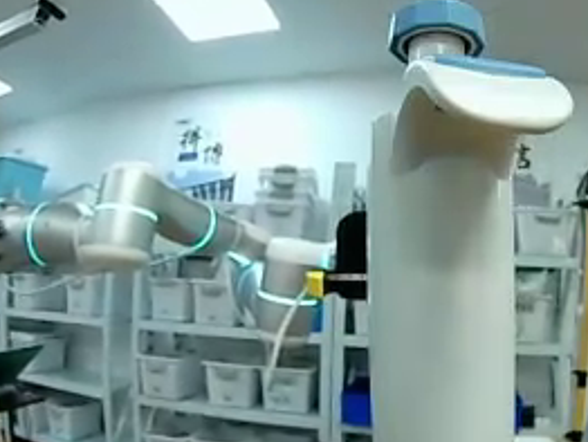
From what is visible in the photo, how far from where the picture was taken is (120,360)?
297.7 cm

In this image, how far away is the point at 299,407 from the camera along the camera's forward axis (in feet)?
7.45

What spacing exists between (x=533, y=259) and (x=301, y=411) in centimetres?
137.7

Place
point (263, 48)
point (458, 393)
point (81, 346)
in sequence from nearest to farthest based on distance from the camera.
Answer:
point (458, 393) < point (263, 48) < point (81, 346)

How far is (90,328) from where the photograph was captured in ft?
10.85

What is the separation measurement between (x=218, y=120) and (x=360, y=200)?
1.25 meters

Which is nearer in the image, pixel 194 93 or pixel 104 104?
pixel 194 93

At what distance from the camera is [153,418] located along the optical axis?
2722 mm

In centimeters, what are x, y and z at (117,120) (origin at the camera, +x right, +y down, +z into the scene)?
(-147.9, -84.9, 365.1)

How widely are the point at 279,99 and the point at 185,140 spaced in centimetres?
73.7

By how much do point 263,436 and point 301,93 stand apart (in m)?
2.16

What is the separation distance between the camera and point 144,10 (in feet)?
8.24

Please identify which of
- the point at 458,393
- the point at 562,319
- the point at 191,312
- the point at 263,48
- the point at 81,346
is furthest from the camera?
the point at 81,346

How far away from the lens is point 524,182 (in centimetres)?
256.2

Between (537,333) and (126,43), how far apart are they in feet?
9.87

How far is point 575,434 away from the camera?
1651 millimetres

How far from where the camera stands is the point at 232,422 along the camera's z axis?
265.5 centimetres

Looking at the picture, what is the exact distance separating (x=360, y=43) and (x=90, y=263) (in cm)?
235.5

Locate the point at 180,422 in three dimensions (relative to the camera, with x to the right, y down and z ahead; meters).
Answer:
(-0.768, 1.179, 2.707)

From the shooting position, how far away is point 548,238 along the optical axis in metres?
2.00

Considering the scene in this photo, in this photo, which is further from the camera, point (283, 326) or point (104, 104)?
point (104, 104)

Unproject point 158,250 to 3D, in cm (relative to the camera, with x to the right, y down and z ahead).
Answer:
(-78.2, 13.5, 263.3)
